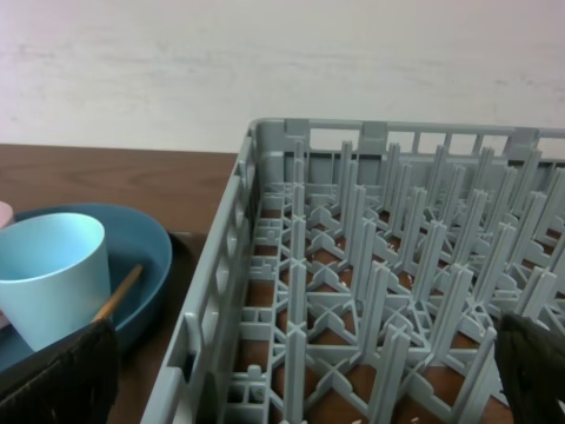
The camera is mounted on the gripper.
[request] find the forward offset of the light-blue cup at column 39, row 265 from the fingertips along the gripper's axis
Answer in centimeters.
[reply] 17 cm
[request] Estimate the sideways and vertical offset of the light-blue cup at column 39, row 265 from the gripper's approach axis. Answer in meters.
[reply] left 0.19 m; down 0.08 m
